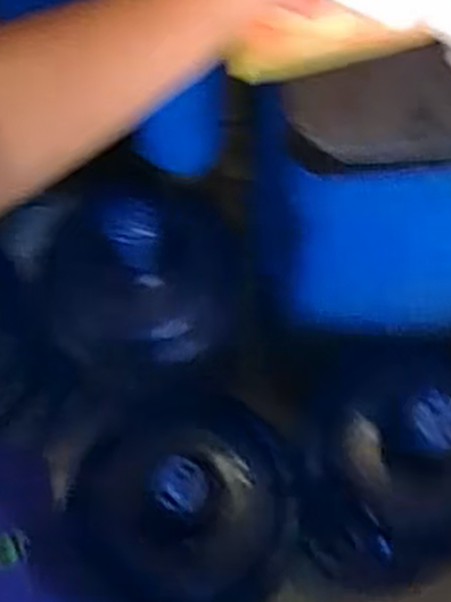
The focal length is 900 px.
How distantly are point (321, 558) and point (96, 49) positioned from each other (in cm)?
81.1

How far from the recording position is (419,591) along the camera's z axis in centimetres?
130.1

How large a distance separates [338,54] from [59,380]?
0.579 meters

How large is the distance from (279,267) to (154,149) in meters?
0.200

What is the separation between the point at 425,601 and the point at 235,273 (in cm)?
57.3

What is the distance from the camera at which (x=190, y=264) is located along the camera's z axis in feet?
3.495

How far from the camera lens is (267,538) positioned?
1.029m

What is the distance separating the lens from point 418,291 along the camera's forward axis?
103.5 cm

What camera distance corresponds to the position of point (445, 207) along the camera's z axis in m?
0.993

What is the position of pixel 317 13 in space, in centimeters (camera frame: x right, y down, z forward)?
(6.7, -21.2, 63.9)

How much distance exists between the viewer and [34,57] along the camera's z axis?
44.4cm

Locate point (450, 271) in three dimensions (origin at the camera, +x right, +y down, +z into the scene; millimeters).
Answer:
(257, -34, 1018)

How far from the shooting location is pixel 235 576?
102.1cm

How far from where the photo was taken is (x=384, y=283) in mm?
1044

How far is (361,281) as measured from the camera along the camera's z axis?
104.9 centimetres

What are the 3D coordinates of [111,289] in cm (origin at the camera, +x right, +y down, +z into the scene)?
(-13.4, -1.6, 108.8)
